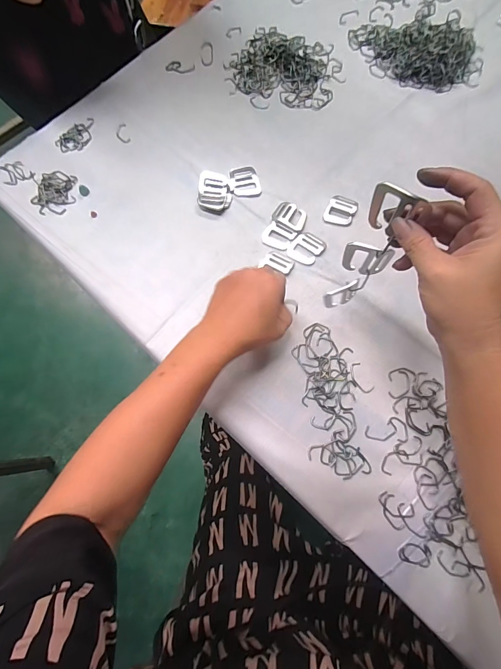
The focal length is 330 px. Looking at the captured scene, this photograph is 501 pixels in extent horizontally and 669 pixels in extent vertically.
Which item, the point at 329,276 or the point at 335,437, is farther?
the point at 329,276

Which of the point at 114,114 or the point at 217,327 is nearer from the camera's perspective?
the point at 217,327

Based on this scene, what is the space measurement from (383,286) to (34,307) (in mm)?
1449

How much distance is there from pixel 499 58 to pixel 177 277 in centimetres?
64.8

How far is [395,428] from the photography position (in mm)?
378

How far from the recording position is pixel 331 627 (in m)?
0.430

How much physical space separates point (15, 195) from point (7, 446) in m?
1.069

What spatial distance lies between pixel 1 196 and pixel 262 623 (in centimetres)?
68.7

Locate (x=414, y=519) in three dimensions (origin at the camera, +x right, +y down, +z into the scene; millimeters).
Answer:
(174, 197, 350)

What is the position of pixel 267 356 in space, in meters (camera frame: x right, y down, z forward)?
(0.021, 0.027, 0.402)

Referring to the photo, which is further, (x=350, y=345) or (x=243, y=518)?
(x=243, y=518)

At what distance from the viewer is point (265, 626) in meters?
0.397

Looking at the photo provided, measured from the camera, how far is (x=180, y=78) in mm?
554

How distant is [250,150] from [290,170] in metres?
0.070

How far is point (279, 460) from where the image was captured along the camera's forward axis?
37.3 centimetres

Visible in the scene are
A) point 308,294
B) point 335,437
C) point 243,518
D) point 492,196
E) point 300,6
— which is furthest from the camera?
point 300,6

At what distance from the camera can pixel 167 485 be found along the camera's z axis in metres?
1.144

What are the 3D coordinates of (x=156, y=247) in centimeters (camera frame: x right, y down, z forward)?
(-13.2, -12.2, 46.0)

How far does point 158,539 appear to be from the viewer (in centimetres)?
108.4

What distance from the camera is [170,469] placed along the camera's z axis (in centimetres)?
115.3

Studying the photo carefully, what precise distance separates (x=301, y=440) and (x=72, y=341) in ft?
3.881

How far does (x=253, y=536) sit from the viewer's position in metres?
0.479

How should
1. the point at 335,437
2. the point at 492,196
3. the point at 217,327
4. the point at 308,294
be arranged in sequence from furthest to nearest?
the point at 308,294 > the point at 335,437 > the point at 217,327 > the point at 492,196
